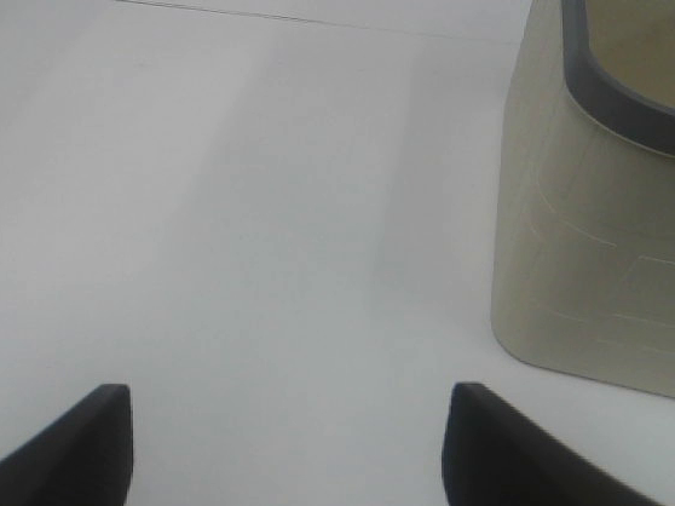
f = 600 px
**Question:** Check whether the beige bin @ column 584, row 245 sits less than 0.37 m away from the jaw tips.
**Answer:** Yes.

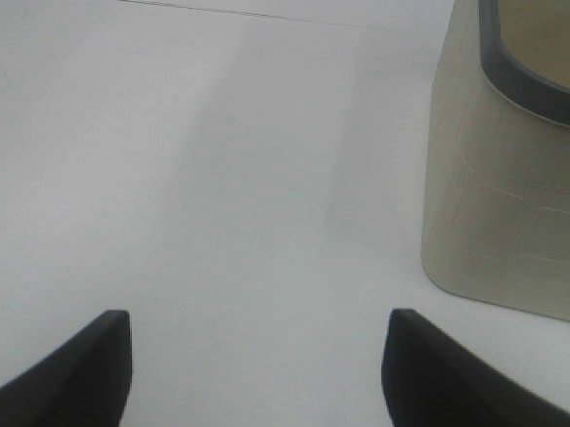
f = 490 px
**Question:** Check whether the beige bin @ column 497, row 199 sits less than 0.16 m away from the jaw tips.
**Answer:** No.

